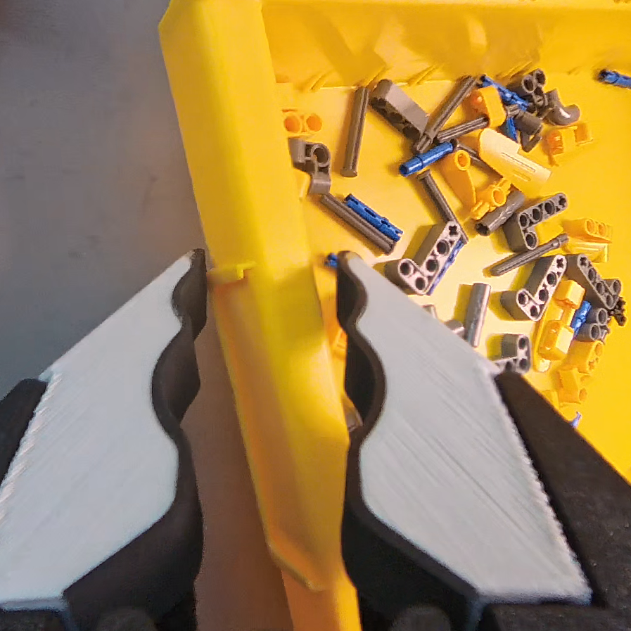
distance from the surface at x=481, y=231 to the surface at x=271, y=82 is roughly 12.1 cm
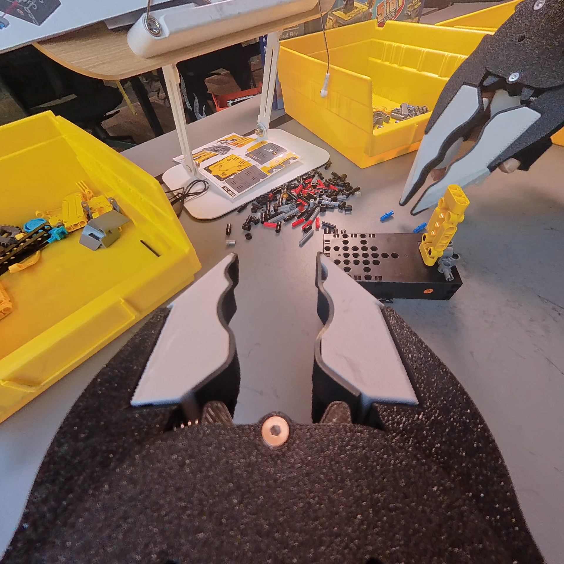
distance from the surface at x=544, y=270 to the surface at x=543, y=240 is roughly 4.2 cm
